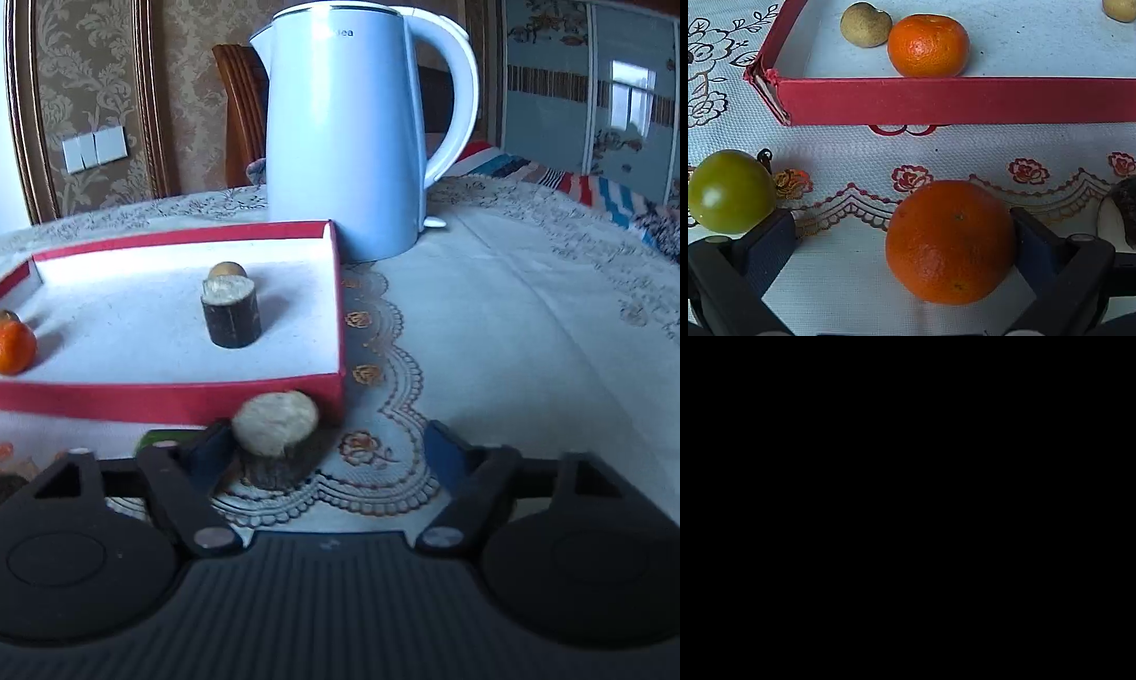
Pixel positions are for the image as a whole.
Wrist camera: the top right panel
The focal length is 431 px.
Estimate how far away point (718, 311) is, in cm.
6.7
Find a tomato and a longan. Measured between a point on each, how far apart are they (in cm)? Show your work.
Tomato: at (730, 190), depth ≈ 14.9 cm
Longan: at (865, 24), depth ≈ 26.0 cm
Gap across the image ≈ 9.3 cm
Depth gap = 26.0 - 14.9 = 11.1 cm
Total distance = sqrt(gap across the image^2 + depth gap^2) = sqrt(9.3^2 + 11.1^2) = 14.5 cm
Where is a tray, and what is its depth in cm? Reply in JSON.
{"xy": [1019, 99], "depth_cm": 19.9}
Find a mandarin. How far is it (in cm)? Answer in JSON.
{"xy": [929, 46], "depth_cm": 22.3}
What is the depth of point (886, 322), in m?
0.135
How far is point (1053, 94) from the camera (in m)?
0.197
